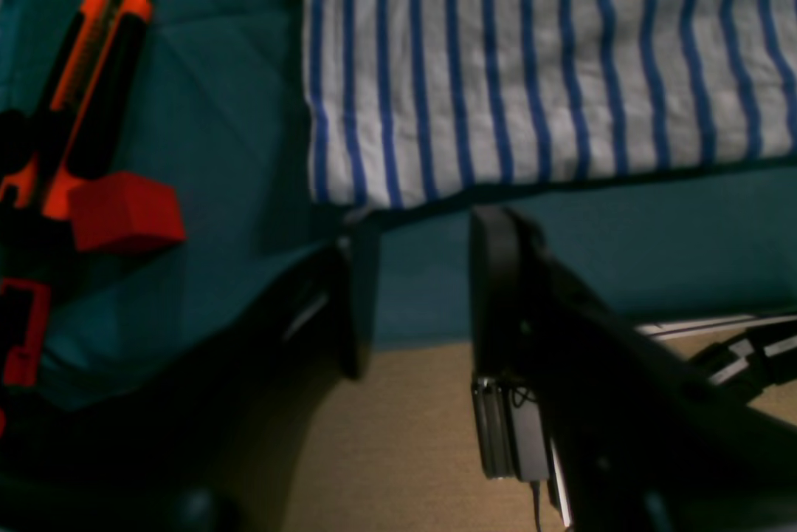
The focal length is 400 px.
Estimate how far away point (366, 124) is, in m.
0.194
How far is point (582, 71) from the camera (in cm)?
18.8
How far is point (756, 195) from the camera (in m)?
0.180
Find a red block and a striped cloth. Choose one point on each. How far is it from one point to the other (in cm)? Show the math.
Red block: pixel (122, 205), depth ≈ 18.2 cm
Striped cloth: pixel (470, 93), depth ≈ 19.4 cm
Gap across the image ≈ 17.0 cm
Depth gap = 19.4 − 18.2 = 1.2 cm
Total distance = √(gap across the image² + depth gap²) = √(17.0² + 1.2²) = 17.0 cm
